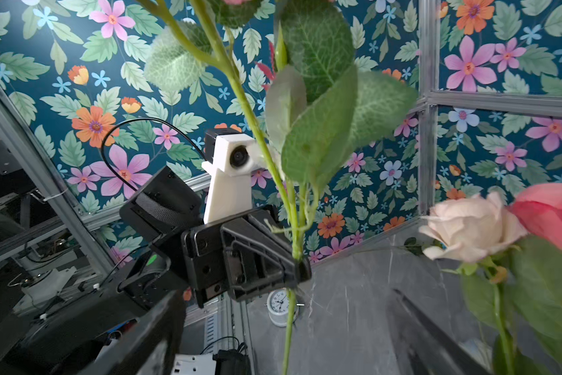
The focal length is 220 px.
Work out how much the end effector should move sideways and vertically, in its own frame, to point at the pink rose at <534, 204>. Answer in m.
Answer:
0.225 m right, 0.021 m down
